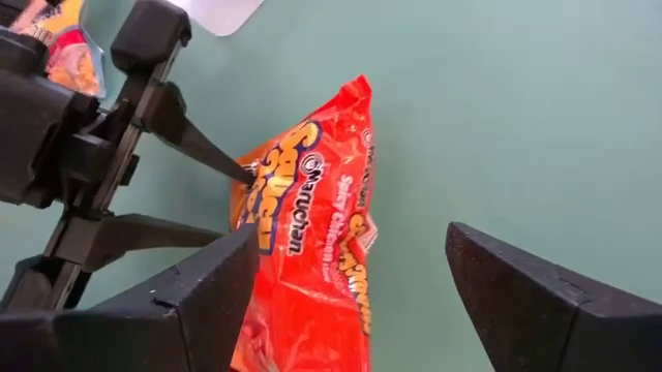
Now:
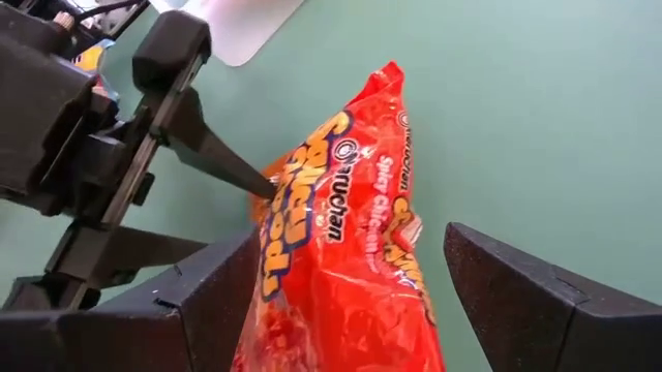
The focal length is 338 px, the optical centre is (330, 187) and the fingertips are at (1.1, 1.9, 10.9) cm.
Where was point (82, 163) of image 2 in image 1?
[68, 160]
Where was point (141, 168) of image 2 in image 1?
[125, 156]
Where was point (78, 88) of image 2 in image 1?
[59, 109]
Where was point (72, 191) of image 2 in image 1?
[61, 183]
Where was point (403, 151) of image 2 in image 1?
[364, 170]
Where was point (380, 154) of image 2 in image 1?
[341, 173]
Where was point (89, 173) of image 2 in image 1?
[75, 170]
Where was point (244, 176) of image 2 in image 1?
[223, 166]
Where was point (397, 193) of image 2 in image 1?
[354, 210]
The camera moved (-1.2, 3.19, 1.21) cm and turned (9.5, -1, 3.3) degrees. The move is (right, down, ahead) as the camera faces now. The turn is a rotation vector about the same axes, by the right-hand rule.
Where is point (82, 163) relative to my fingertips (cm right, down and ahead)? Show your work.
In image 1: (68, 160)
Lens distortion: small
Without the rotation = (68, 160) rotated by (-9.5, 1, -3.3) degrees = (77, 231)
Parallax in y = 231 - 163 = 68 px
Pixels from centre = 231 - 187 = 44 px
Depth = (focal length * move down - pixels from centre * move ahead) / parallax = (338 * 3.19 - 44 * 1.21) / 68 = (1078.22 - 53.24) / 68 = 1024.98 / 68 = 15.1 cm
Right of the camera = (x - centre x) * depth / focal length = (82 - 330) * 15.1 / 338 = -11.1 cm
Down from the camera = (y - centre y) * depth / focal length = (163 - 187) * 15.1 / 338 = -1.1 cm
Offset = (right, down, depth) - fingertips = (-11.1, -1.1, 15.1) - (1.1, 1.9, 10.9) = (-12.2, -3.0, 4.2) cm
Between the fingers? no
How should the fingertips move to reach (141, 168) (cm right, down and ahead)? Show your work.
In image 1: (125, 156)
Lens distortion: small
Without the rotation = (125, 156) rotated by (-9.5, 1, -3.3) degrees = (133, 224)
Parallax in y = 224 - 168 = 56 px
Pixels from centre = 224 - 187 = 37 px
Depth = (focal length * move down - pixels from centre * move ahead) / parallax = (338 * 3.19 - 37 * 1.21) / 56 = (1078.22 - 44.77) / 56 = 1033.45 / 56 = 18.5 cm
Right of the camera = (x - centre x) * depth / focal length = (141 - 330) * 18.5 / 338 = -10.3 cm
Down from the camera = (y - centre y) * depth / focal length = (168 - 187) * 18.5 / 338 = -1.0 cm
Offset = (right, down, depth) - fingertips = (-10.3, -1.0, 18.5) - (1.1, 1.9, 10.9) = (-11.4, -2.9, 7.6) cm
Between the fingers? no
